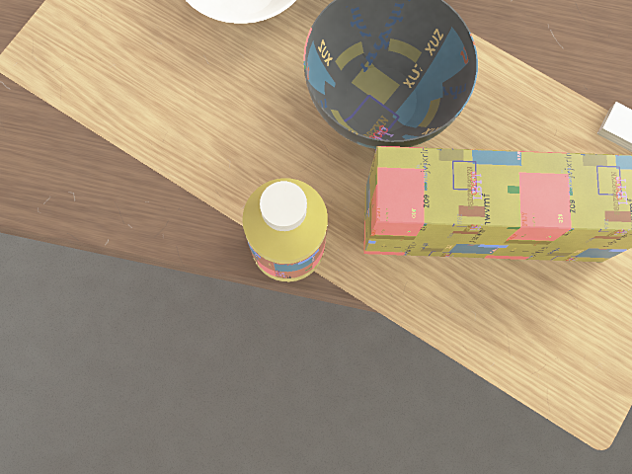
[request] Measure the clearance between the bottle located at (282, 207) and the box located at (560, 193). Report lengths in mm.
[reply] 32 millimeters
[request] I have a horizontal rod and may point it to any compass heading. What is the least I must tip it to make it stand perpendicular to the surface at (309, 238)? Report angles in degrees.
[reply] 34 degrees
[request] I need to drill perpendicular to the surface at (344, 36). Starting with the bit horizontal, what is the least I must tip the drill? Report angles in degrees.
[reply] 30 degrees
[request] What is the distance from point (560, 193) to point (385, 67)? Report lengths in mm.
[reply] 201 millimeters
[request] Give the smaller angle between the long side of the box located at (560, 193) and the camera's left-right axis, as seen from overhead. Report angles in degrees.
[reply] 2 degrees
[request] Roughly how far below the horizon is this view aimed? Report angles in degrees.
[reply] 76 degrees
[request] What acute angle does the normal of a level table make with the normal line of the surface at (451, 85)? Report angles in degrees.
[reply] 60 degrees
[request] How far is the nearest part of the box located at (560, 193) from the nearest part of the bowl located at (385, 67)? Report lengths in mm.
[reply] 14 millimeters
